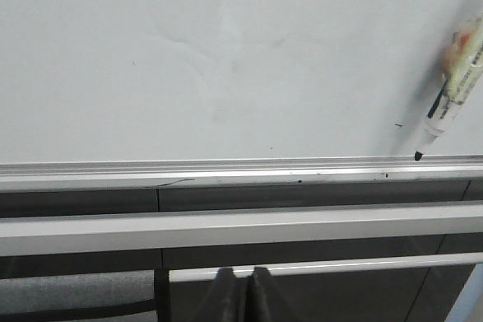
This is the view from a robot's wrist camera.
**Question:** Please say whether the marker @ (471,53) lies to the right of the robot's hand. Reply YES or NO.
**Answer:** YES.

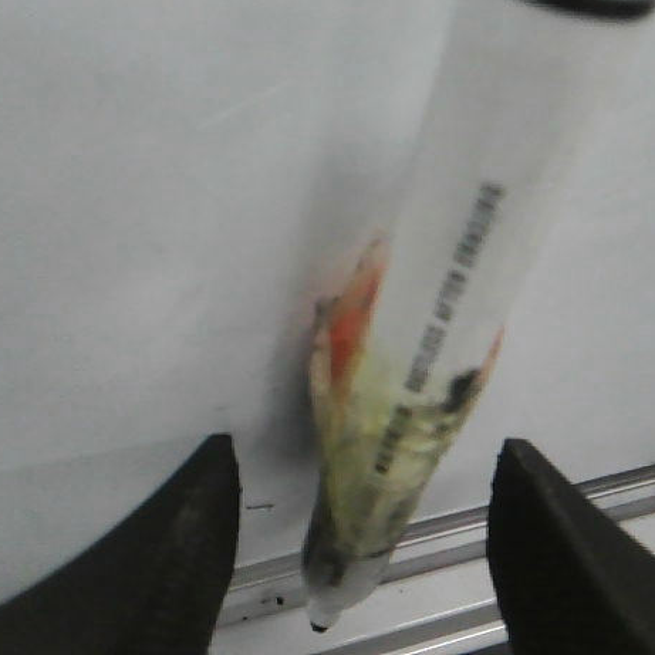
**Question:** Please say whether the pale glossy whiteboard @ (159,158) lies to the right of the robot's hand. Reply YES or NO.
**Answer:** NO.

